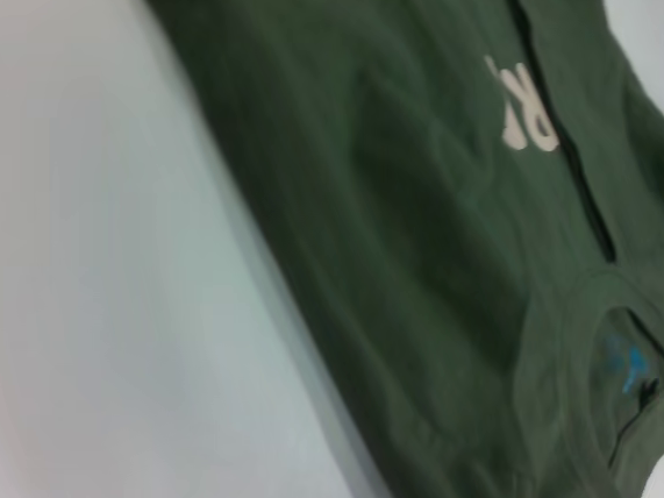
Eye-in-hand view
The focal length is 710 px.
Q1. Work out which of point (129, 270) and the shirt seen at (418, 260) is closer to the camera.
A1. point (129, 270)

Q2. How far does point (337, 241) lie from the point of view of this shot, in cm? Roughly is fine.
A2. 22

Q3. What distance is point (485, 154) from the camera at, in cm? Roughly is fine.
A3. 31

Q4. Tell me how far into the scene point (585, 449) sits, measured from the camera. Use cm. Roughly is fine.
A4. 30

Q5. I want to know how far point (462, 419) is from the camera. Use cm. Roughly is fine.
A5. 24

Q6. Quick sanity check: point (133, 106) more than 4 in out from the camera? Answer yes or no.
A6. yes

